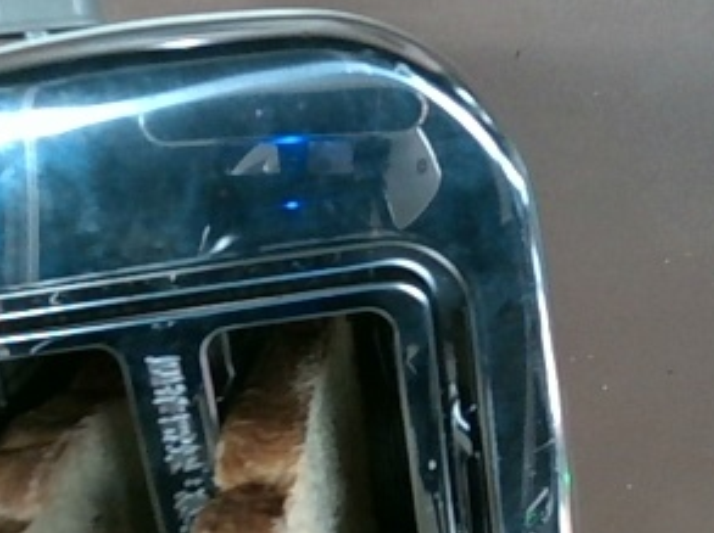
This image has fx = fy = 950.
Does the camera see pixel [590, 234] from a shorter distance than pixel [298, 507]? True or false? False
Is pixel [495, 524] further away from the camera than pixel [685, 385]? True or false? False
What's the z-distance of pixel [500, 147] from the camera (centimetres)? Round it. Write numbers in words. Seventeen centimetres
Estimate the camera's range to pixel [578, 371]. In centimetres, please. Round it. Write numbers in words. Thirty-seven centimetres
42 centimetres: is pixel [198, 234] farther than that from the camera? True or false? False
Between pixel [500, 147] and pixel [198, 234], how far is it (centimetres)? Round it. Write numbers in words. Six centimetres
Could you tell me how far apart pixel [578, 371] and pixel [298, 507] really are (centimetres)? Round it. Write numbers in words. Twenty-three centimetres
